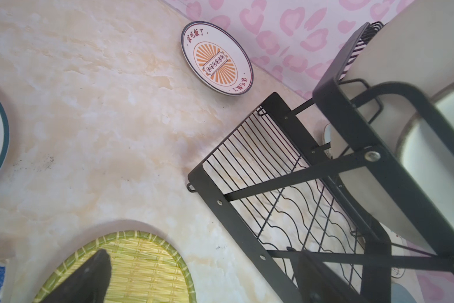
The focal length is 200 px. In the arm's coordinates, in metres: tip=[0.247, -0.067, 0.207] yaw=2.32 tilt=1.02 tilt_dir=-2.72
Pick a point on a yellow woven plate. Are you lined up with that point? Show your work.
Yellow woven plate: at (141, 277)
Going straight down, the gripper lands at: (127, 259)
Gap right in the picture ≈ 0.021 m
Gap up in the picture ≈ -0.018 m
Picture right, in the arm's axes = (cos(yaw), sin(yaw)) = (cos(2.32), sin(2.32)) = (-0.681, 0.732)
Picture up, in the arm's axes = (-sin(yaw), cos(yaw)) = (-0.732, -0.681)
Move = gap right × picture right + gap up × picture up = 0.021 × (-0.681, 0.732) + (-0.018) × (-0.732, -0.681) = (-0.001, 0.028) m
New position = tip + move = (0.247, -0.067) + (-0.001, 0.028) = (0.246, -0.039) m
Distance to move = √((-0.001)² + 0.028²) = 0.028 m
Lined up (within 0.02 m)? 0.028 ≥ 0.02, so no
